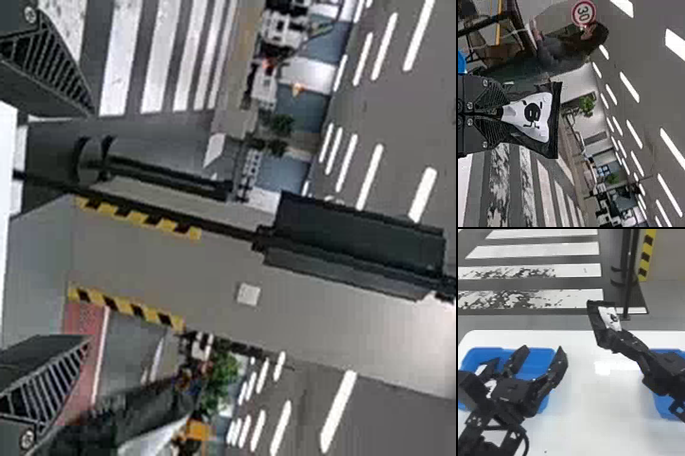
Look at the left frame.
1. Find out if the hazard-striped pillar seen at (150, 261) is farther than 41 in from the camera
Yes
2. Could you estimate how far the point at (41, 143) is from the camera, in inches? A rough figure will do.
76 in
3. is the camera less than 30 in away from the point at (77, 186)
No
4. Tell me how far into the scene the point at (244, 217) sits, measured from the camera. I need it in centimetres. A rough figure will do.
255 cm
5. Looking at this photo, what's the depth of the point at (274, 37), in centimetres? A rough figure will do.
790 cm
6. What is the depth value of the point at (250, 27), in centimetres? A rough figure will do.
621 cm
